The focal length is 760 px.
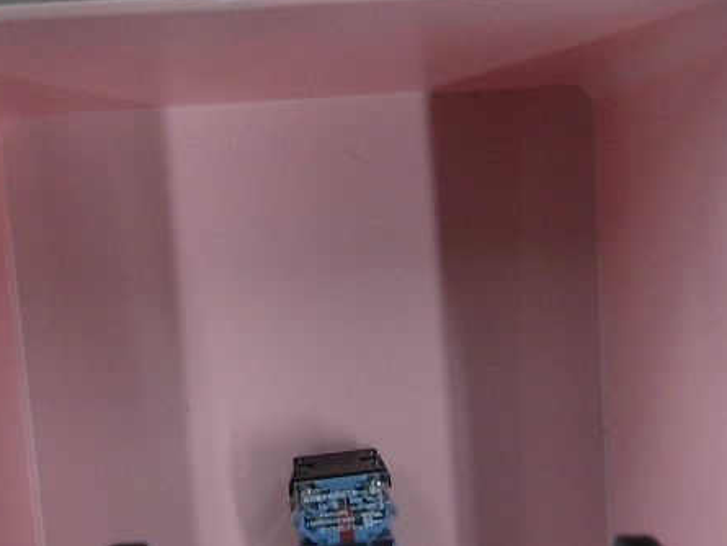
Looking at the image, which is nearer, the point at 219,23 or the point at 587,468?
the point at 219,23

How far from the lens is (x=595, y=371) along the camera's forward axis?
0.964 feet

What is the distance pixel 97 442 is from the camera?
27.4 cm

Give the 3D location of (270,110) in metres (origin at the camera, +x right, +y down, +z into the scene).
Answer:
(-0.034, -0.059, 0.277)

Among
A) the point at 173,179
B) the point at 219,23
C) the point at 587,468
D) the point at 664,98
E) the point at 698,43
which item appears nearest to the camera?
the point at 219,23

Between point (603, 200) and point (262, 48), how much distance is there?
142mm

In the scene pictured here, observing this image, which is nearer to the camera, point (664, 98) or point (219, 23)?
point (219, 23)

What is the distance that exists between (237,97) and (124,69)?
1.99 inches

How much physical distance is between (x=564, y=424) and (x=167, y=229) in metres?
0.166

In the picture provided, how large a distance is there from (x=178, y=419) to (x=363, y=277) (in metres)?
0.086

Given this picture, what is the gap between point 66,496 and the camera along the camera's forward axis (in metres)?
0.273

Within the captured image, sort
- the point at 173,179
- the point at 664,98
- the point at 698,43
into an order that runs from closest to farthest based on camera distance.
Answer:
the point at 698,43, the point at 664,98, the point at 173,179

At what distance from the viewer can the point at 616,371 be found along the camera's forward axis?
0.950 ft

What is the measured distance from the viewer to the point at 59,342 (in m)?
0.270

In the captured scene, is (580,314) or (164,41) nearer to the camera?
(164,41)

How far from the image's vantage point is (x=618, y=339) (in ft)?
0.942

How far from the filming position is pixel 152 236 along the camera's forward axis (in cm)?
27.3

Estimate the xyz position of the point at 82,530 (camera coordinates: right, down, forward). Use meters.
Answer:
(-0.104, 0.096, 0.275)

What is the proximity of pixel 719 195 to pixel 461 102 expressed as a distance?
0.096 metres

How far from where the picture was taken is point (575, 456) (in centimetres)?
29.5

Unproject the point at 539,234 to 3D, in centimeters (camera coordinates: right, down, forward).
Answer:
(6.6, -1.4, 28.9)

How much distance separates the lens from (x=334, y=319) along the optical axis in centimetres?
28.2

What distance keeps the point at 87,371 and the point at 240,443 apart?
62 mm
